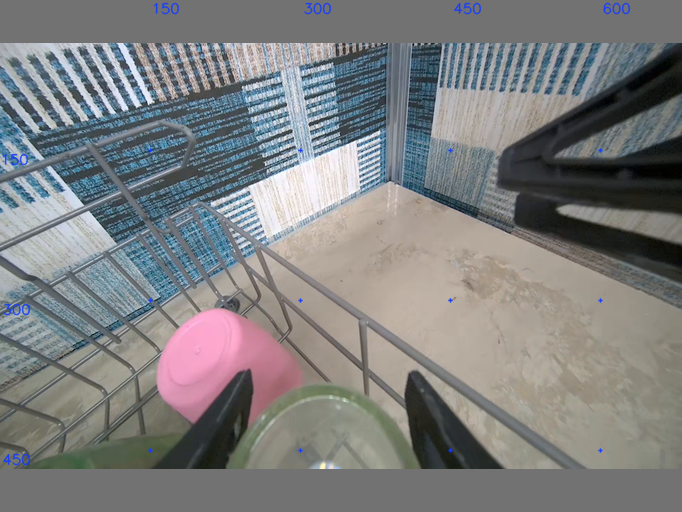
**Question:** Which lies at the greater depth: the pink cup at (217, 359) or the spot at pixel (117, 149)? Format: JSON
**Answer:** {"result": "spot at pixel (117, 149)"}

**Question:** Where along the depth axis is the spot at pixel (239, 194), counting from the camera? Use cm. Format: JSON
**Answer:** {"result_cm": 43}

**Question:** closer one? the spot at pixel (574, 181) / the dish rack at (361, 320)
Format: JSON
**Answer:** {"result": "spot at pixel (574, 181)"}

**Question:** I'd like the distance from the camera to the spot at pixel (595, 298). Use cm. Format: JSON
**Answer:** {"result_cm": 30}

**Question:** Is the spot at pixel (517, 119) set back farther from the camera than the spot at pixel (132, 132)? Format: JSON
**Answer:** {"result": true}

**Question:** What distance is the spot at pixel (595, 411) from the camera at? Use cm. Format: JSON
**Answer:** {"result_cm": 22}

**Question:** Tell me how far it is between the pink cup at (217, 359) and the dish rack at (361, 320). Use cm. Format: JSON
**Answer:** {"result_cm": 9}

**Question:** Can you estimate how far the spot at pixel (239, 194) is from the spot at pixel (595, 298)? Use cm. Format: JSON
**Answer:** {"result_cm": 53}

